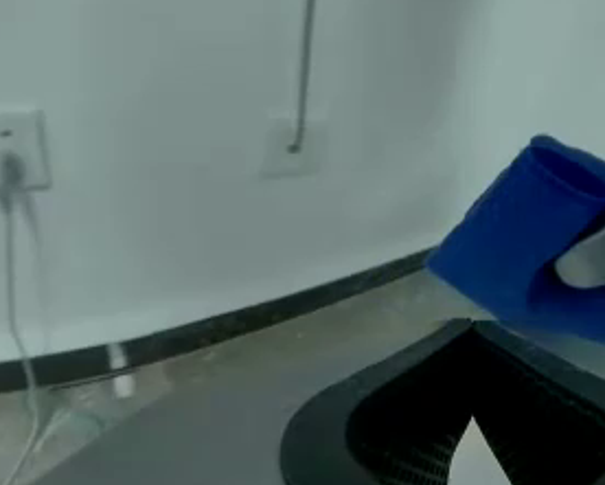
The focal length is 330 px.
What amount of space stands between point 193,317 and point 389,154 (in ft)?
1.465

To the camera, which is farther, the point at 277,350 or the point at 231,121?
the point at 277,350

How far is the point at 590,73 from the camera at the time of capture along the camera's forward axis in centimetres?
47.2

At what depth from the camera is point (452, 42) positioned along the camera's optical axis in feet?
1.435

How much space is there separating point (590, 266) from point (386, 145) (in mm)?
488

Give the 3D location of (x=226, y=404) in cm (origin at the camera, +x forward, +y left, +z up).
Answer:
(62.5, 14.5, -28.2)

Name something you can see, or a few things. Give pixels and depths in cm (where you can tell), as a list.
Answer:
- cloth (511, 238): 12.4 cm
- wall socket (5, 139)

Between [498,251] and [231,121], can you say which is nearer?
[498,251]

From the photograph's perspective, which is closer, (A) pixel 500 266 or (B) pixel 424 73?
(A) pixel 500 266

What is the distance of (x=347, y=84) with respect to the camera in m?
0.438

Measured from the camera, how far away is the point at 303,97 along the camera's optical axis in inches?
16.97

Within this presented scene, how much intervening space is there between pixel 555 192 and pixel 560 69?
2.441 feet

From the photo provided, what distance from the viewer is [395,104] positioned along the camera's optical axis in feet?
1.622

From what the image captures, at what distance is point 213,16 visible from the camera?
1.065 ft

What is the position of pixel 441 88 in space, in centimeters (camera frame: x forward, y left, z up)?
(50.7, -22.8, 27.0)

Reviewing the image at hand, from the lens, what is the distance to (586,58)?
47.0 cm

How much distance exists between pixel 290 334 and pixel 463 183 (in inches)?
20.53

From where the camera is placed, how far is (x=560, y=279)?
12.2cm
